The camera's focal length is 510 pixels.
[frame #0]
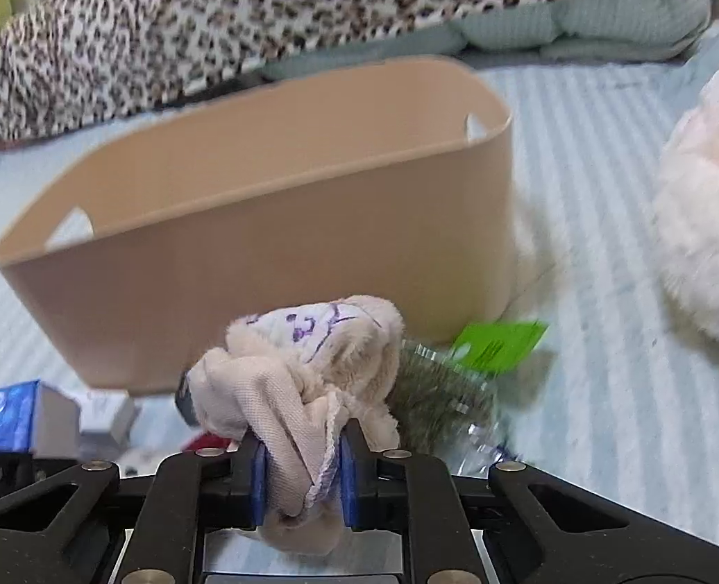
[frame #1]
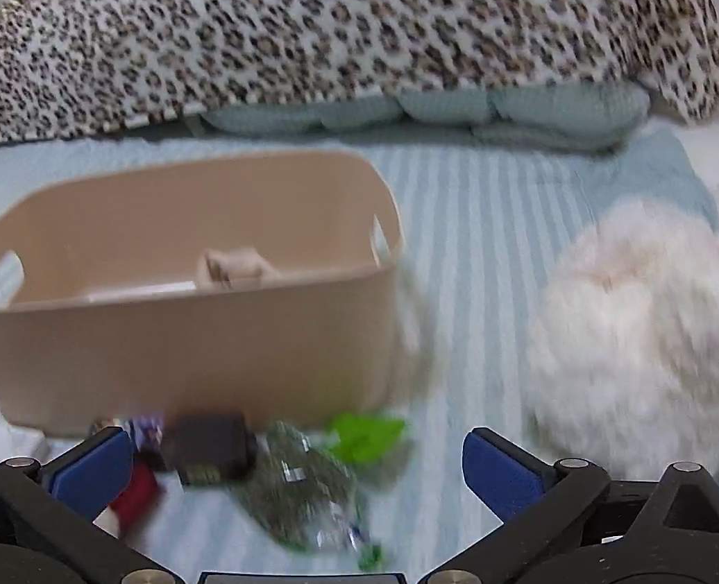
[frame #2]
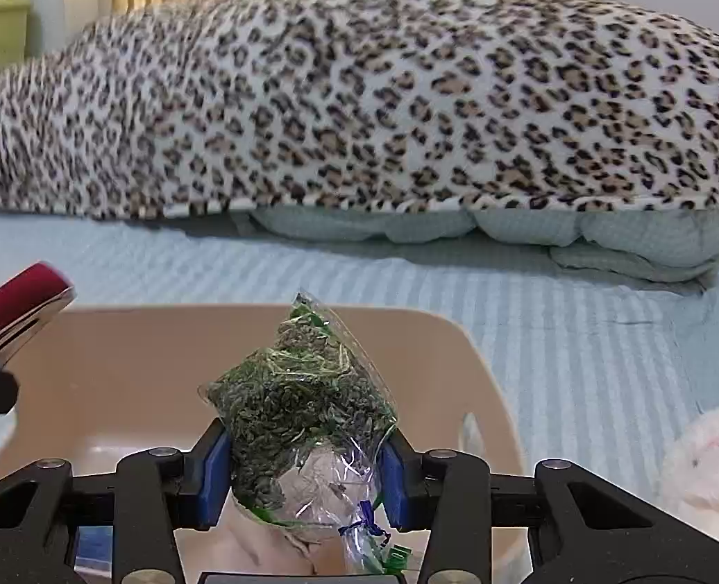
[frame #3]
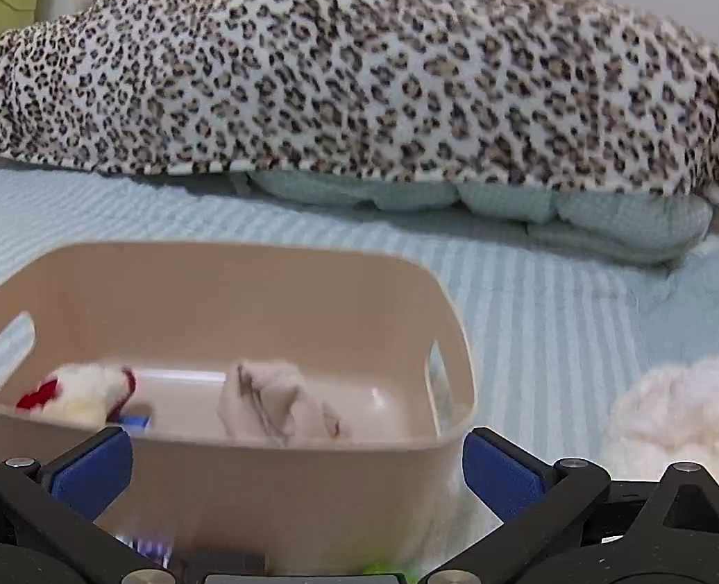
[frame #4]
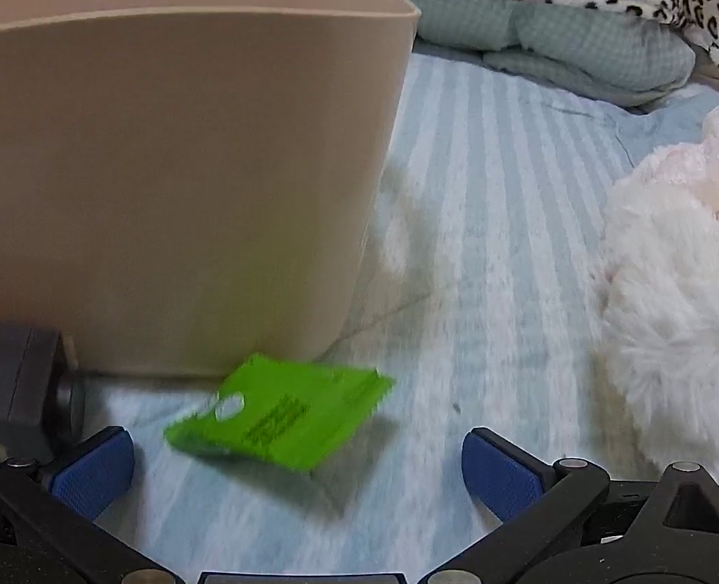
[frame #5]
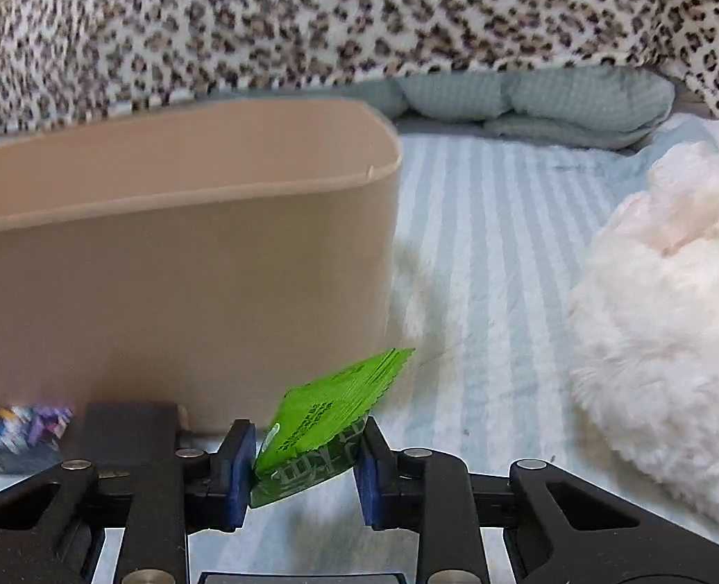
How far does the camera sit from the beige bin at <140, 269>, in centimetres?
16.8 cm
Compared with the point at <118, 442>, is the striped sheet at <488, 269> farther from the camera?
Yep
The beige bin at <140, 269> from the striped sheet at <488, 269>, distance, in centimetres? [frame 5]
24.9 cm
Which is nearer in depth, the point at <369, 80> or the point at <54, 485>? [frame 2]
The point at <54, 485>
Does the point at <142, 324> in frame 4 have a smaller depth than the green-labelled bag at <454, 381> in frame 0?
Yep
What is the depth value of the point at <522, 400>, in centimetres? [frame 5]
24.2 cm
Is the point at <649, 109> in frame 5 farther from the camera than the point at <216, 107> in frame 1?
Nope
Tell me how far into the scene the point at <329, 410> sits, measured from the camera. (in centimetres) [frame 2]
12.4 cm
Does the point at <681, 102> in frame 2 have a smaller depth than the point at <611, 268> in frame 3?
Yep
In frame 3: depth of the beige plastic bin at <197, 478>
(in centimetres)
20.6 cm
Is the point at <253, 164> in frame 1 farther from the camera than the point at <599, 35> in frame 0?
Nope
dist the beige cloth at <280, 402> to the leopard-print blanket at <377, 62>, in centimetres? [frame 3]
48.2 cm
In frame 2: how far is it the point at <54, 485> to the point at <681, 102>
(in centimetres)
65.4 cm
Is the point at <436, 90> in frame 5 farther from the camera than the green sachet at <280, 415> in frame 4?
Yep
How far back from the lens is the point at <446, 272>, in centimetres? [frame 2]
62.1 cm
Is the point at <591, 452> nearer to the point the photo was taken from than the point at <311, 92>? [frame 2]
Yep
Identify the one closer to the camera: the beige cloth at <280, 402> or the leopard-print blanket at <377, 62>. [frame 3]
The beige cloth
